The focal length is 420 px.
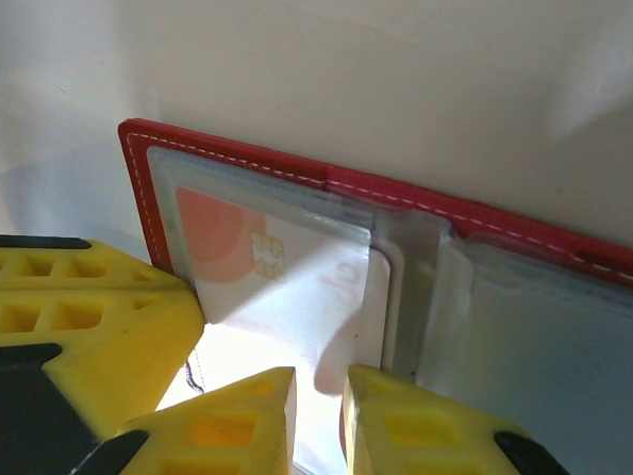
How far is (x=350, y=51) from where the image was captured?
0.226 feet

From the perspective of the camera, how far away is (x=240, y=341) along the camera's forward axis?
0.116 meters

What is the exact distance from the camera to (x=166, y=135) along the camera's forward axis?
3.84 inches

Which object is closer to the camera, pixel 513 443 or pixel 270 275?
pixel 513 443

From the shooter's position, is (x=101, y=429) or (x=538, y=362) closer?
(x=538, y=362)

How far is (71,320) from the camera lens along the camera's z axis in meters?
0.101

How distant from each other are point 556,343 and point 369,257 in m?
0.033

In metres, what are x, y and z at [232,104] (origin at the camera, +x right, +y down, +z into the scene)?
(-0.018, -0.028, 0.089)

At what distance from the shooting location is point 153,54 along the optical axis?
9.5 cm

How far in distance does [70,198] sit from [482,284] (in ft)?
0.500

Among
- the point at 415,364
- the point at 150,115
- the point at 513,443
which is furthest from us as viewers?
the point at 150,115

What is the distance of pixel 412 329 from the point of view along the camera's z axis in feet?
0.260

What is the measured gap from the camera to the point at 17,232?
21.6 cm

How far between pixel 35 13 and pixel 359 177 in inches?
4.19

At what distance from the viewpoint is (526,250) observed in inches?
2.55

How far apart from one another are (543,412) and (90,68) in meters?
0.132

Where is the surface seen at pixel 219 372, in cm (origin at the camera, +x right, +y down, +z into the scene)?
(-3.1, 4.3, 13.4)
